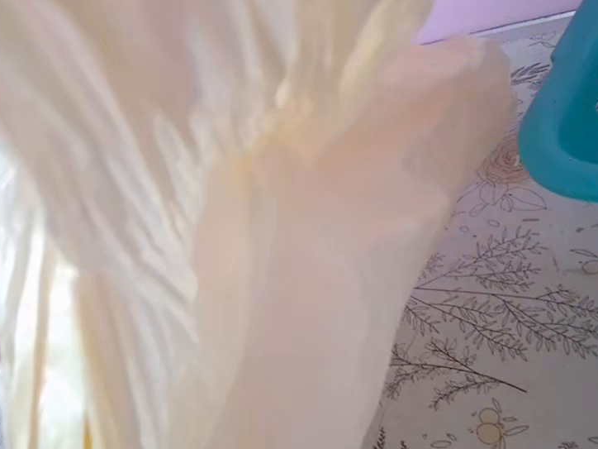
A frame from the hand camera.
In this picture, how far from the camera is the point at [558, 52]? Maybe 270 millimetres.
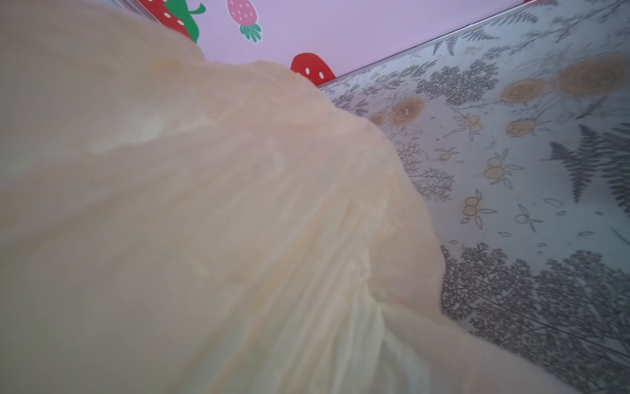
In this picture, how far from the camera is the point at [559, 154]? Maybe 165 millimetres.
